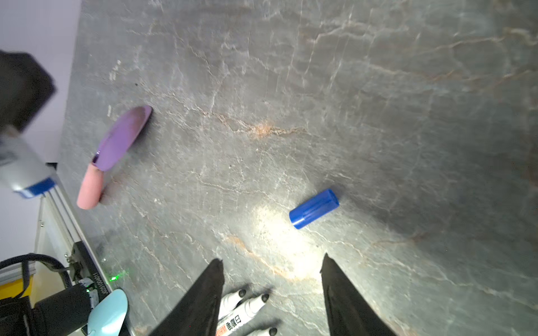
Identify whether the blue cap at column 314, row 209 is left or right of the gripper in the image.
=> right
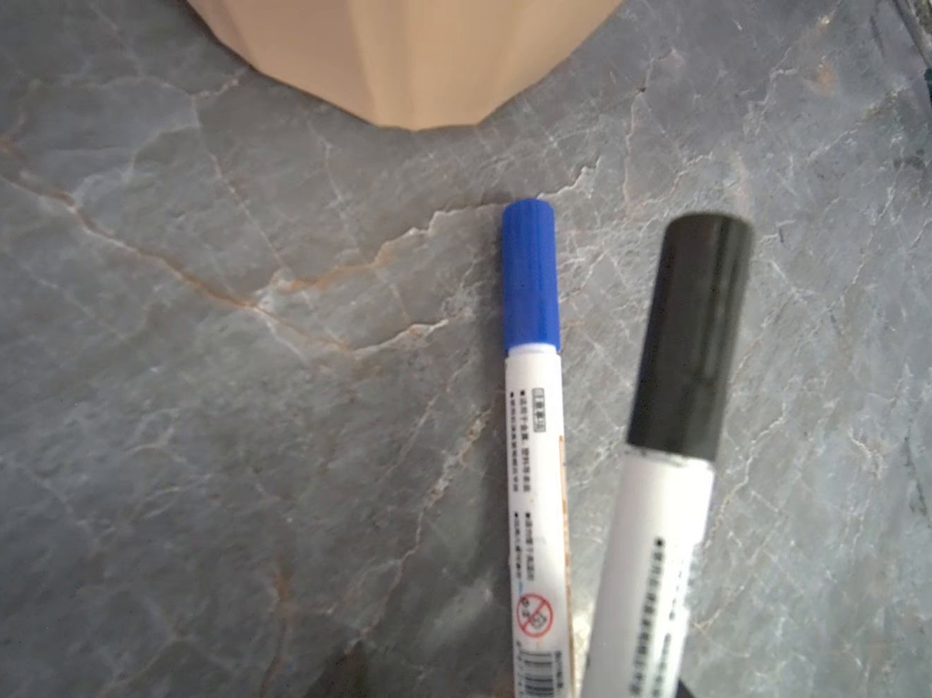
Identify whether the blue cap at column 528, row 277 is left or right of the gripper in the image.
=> right
